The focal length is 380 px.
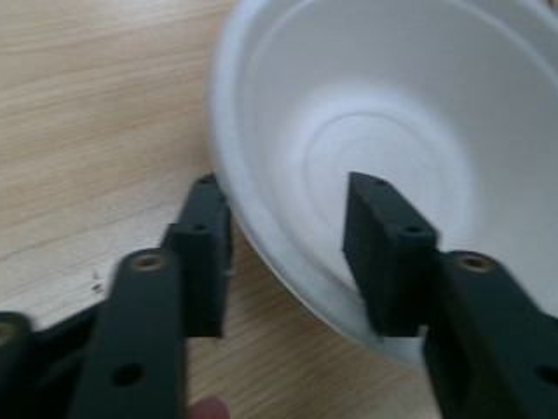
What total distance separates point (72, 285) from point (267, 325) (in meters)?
0.061

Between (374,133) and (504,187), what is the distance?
52 mm

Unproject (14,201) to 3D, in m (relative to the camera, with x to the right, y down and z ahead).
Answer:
(-0.084, -0.002, 0.116)

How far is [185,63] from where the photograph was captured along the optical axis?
0.490ft

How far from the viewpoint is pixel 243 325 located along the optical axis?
11.8 cm

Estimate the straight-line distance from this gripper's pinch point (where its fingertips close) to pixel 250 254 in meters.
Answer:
0.025

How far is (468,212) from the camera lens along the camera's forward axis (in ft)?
0.476

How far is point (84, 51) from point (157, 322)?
127 mm

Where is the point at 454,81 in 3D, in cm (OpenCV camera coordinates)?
(7.0, -5.1, 15.3)

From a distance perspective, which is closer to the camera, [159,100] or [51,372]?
[51,372]

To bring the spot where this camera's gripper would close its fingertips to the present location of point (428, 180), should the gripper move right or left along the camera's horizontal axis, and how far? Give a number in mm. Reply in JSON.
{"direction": "right", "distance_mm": 52}

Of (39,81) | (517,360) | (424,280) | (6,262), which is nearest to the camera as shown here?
(517,360)

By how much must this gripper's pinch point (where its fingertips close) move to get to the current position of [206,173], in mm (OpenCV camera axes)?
(-32, -15, 22)

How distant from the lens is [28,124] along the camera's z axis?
0.126 m

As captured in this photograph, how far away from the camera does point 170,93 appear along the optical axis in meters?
0.143

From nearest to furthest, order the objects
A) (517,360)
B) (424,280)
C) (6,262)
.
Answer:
(517,360)
(424,280)
(6,262)

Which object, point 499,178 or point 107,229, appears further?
point 499,178

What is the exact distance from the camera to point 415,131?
155 mm

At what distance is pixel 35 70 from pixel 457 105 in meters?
0.162

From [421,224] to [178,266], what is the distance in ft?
0.157

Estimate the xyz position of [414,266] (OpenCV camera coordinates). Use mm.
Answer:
(26, 11, 74)

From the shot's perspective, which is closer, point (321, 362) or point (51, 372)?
point (51, 372)

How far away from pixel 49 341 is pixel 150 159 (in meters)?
0.081

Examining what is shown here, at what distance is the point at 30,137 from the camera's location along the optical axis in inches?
4.91

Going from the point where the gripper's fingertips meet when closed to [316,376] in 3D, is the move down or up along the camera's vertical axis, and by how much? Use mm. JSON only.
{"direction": "down", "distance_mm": 50}

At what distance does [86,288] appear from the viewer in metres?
0.112

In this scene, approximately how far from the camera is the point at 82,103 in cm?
13.3
